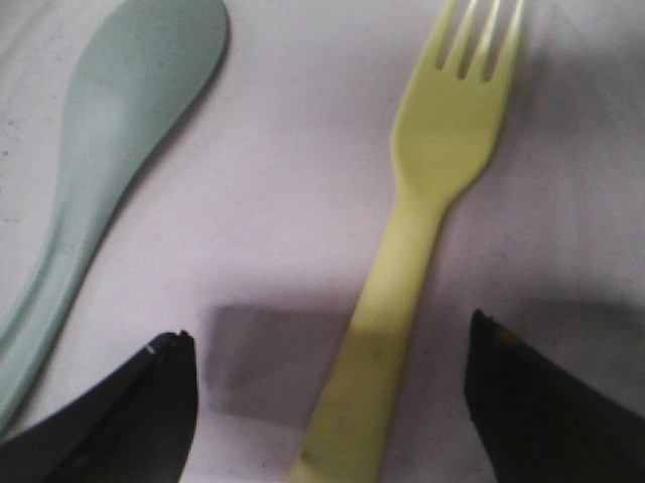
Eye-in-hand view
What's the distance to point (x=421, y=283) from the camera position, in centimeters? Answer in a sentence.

The range from the camera to point (x=421, y=283) is 12.6 centimeters.

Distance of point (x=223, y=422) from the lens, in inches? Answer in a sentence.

The range from the camera to point (x=223, y=422) is 5.5 inches.

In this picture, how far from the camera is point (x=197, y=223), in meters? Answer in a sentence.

The distance between the lens and point (x=197, y=223) is 0.140 meters.

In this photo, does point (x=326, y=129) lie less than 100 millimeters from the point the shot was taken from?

No.

